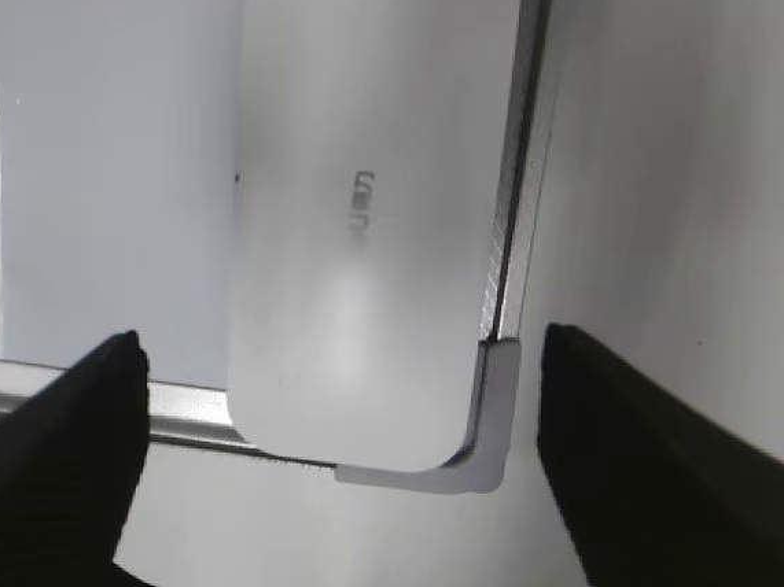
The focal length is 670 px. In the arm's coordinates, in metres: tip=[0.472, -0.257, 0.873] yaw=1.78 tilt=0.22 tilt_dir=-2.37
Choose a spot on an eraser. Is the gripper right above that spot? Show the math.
Eraser: at (364, 189)
Where the gripper would land: (360, 285)
Error right in the image ≈ 0.000 m
Error up in the image ≈ 0.025 m
Image right, in the arm's axes = (cos(yaw), sin(yaw)) = (cos(1.78), sin(1.78)) = (-0.208, 0.978)
Image up, in the arm's axes = (-sin(yaw), cos(yaw)) = (-0.978, -0.208)
Move = error right × image right + error up × image up = 0.000 × (-0.208, 0.978) + 0.025 × (-0.978, -0.208) = (-0.024, -0.005) m
New position = tip + move = (0.472, -0.257) + (-0.024, -0.005) = (0.448, -0.262) m
Distance to move = √((-0.024)² + (-0.005)²) = 0.025 m
Lined up (within 0.02 m)? 0.025 ≥ 0.02, so no
